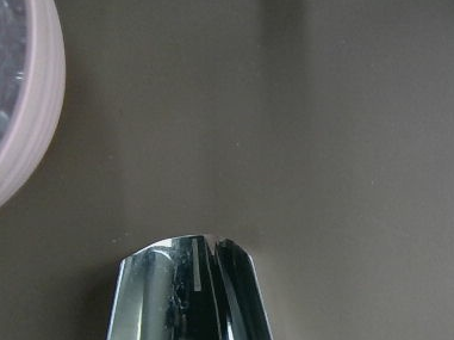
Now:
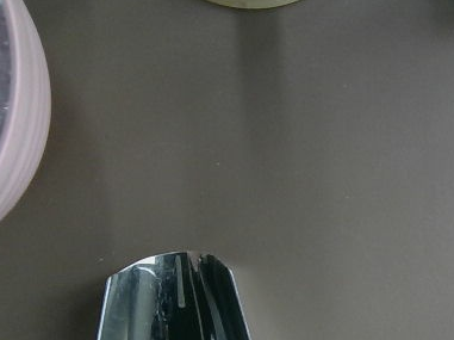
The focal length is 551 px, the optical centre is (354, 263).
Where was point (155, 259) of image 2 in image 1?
[171, 242]
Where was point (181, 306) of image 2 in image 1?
[197, 289]
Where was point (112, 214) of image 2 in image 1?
[126, 193]
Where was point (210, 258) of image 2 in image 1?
[228, 242]
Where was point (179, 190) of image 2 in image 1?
[196, 170]
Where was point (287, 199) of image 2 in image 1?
[309, 183]
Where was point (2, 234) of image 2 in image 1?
[11, 212]
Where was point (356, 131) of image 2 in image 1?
[383, 113]
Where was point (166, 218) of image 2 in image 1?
[182, 200]
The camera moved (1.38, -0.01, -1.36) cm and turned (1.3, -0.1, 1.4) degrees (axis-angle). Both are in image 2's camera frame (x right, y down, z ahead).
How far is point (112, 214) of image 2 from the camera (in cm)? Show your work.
Match in image 1: (126, 193)
Lens distortion: small
Without the rotation = (126, 193) rotated by (-1.3, 0.1, -1.4) degrees = (126, 211)
Parallax in x = 126 − 112 = 14 px
Pixels from centre = 126 − 354 = -228 px
Depth = (focal length × move right − pixels from centre × move ahead) / parallax = (551 × 1.38 − (-228) × (-1.36)) / 14 = (760.38 − 310.08) / 14 = 450.3 / 14 = 32.2 cm
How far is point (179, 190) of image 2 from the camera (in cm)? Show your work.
Match in image 1: (196, 170)
Lens distortion: small
Without the rotation = (196, 170) rotated by (-1.3, 0.1, -1.4) degrees = (196, 187)
Parallax in x = 196 − 179 = 17 px
Pixels from centre = 196 − 354 = -158 px
Depth = (focal length × move right − pixels from centre × move ahead) / parallax = (551 × 1.38 − (-158) × (-1.36)) / 17 = (760.38 − 214.88) / 17 = 545.5 / 17 = 32.1 cm
